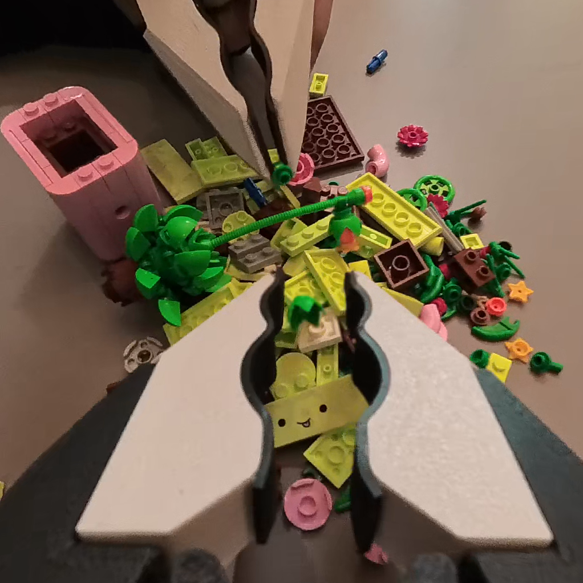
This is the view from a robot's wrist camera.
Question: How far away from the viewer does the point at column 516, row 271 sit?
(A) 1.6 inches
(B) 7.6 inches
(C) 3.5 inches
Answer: B

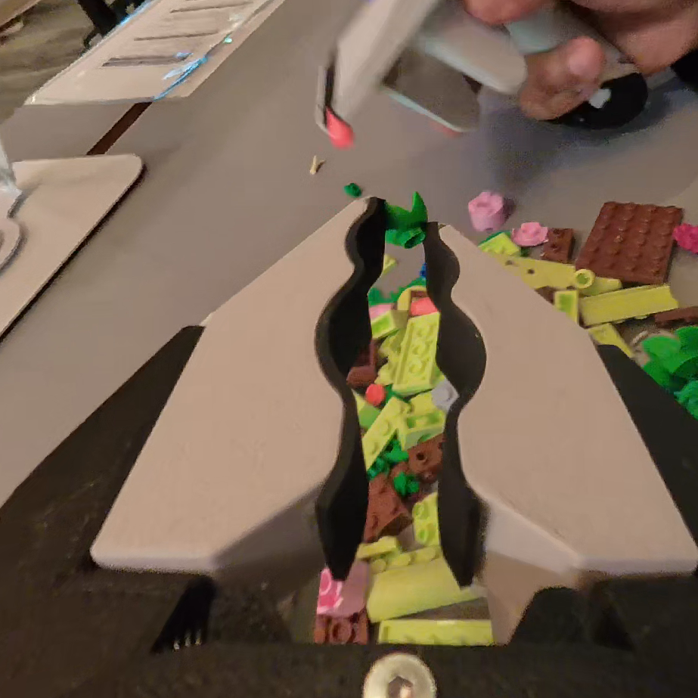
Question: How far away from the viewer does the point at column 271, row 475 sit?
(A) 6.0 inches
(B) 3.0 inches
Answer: B

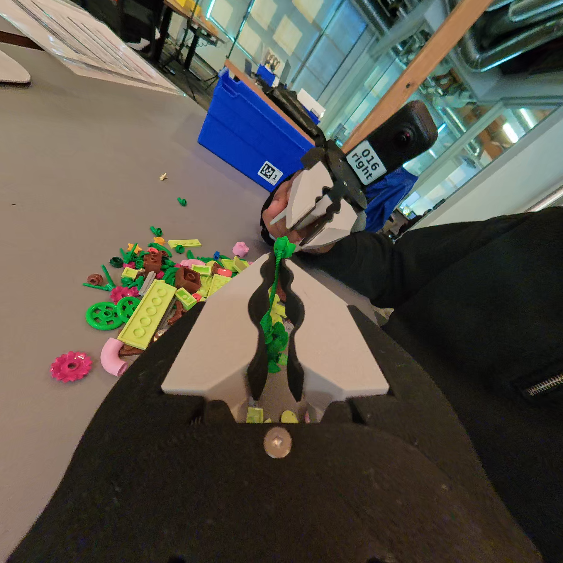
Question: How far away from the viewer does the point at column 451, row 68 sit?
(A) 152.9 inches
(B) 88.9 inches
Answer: A

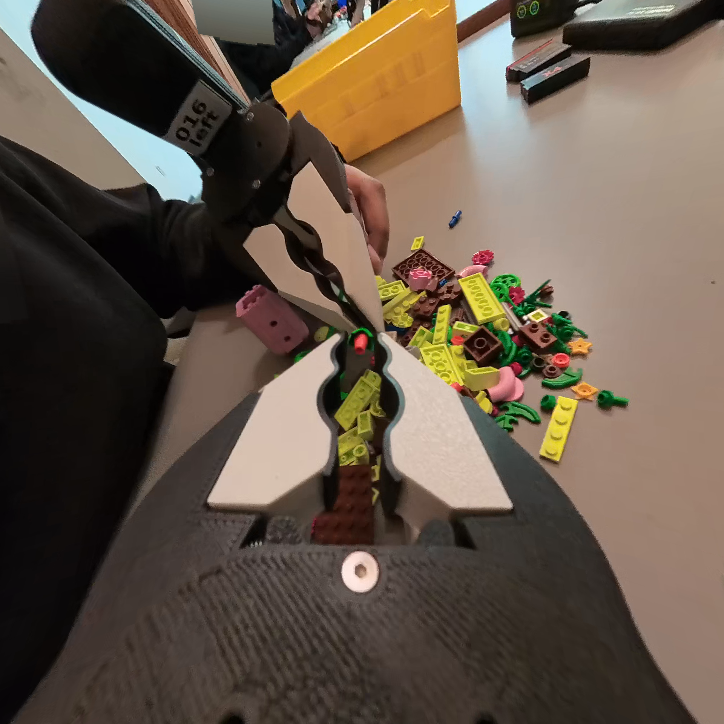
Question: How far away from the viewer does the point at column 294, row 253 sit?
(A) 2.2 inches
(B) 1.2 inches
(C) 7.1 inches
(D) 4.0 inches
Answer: C

